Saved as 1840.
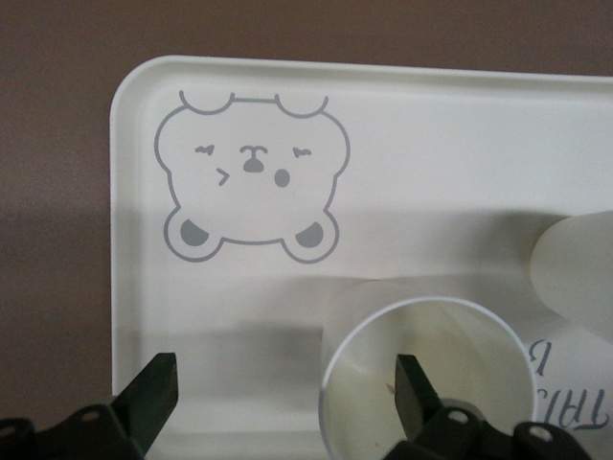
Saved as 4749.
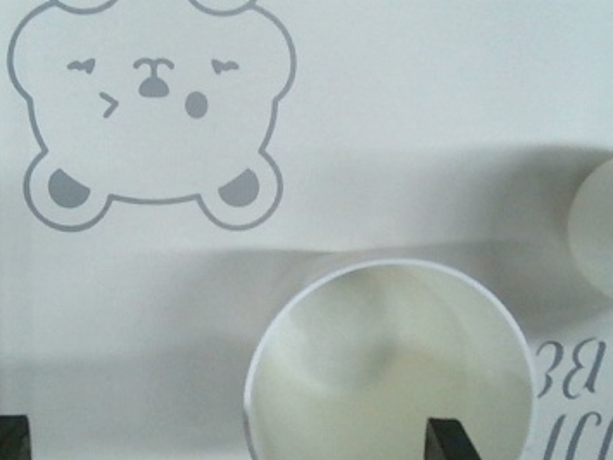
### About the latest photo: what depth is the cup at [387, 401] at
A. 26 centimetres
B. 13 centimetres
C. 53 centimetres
A

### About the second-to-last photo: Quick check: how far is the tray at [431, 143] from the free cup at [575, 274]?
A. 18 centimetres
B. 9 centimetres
B

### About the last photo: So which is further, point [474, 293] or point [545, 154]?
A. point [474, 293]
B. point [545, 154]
B

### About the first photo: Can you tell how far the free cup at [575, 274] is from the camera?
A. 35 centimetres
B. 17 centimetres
B

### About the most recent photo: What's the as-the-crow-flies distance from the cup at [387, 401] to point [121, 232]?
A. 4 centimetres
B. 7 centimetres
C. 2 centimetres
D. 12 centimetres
D

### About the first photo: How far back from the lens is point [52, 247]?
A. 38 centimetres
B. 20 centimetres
B

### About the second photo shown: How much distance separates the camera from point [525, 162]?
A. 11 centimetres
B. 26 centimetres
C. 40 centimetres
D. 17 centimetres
B

